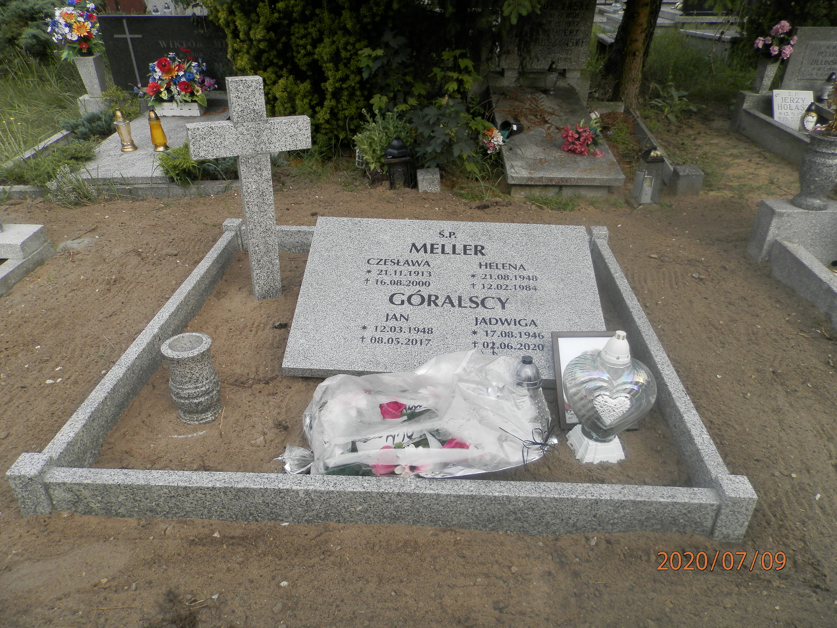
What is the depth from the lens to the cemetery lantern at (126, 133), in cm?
432.1
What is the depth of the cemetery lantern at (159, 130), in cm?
431.4
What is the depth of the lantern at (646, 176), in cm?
379.5
